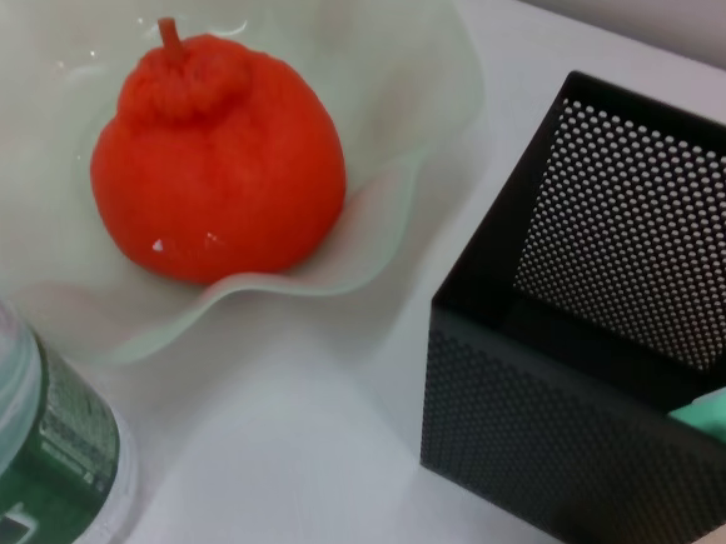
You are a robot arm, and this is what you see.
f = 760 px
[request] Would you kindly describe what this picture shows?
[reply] It shows a red-orange fruit-shaped object with a stem in a pale wavy-edged bowl, next to a black mesh box and part of a container with a green label, all on a white surface.
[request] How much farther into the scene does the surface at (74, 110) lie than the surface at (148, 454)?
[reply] The gap is 6.9 centimetres.
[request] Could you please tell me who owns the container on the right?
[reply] I'm sorry, but I can't tell who owns it from a photo.
